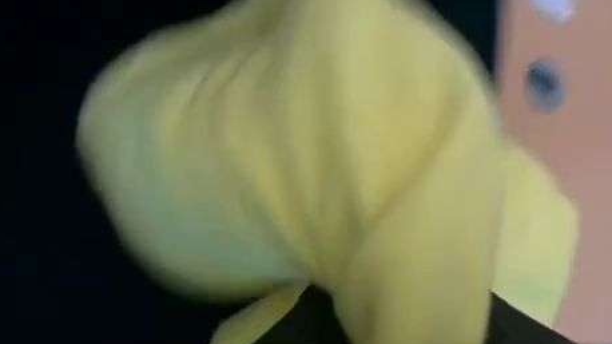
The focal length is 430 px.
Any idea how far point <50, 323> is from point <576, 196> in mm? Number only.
626
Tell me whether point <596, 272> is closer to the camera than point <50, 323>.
no
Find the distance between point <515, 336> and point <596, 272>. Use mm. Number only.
633
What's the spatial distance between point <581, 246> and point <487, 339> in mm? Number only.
616
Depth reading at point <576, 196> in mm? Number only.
575
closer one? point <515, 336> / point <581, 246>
point <515, 336>
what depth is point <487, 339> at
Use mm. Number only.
58
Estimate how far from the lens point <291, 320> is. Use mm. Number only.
65
